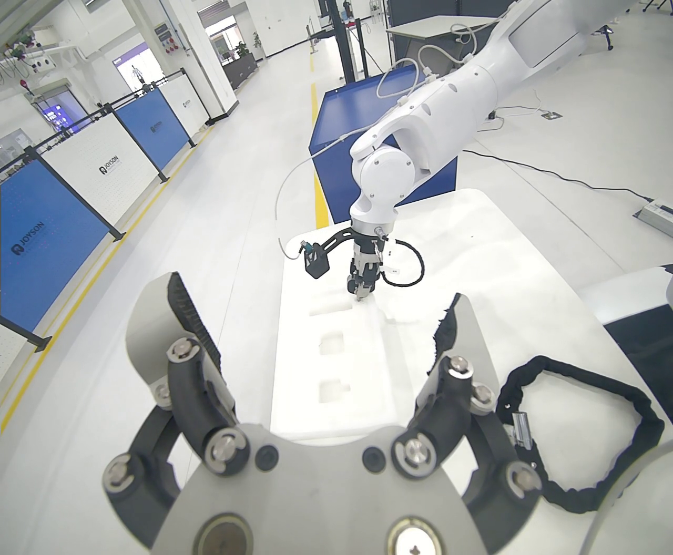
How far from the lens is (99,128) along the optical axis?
115.28 inches

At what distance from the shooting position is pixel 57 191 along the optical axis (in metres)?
2.405

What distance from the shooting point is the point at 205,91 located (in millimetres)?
5194

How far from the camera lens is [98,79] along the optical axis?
476.7 centimetres

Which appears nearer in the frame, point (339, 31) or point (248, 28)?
point (339, 31)

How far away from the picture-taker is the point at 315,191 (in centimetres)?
226.0

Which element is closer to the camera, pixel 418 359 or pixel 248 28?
pixel 418 359

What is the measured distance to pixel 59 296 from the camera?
235.4 centimetres

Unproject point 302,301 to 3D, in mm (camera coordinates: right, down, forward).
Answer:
(-45, 46, 587)

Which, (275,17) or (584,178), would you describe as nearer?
(584,178)

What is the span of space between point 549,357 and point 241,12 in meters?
8.298

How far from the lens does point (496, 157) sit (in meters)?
1.774

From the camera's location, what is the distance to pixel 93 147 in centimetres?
283.5

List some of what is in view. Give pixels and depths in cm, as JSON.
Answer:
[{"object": "foam block", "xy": [337, 367], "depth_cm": 45.9}]

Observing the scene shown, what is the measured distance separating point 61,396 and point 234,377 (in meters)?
1.393

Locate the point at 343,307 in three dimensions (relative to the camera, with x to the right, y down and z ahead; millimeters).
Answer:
(45, 54, 544)

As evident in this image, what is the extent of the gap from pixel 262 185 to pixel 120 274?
1658mm

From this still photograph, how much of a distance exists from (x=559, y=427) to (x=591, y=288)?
2.021ft
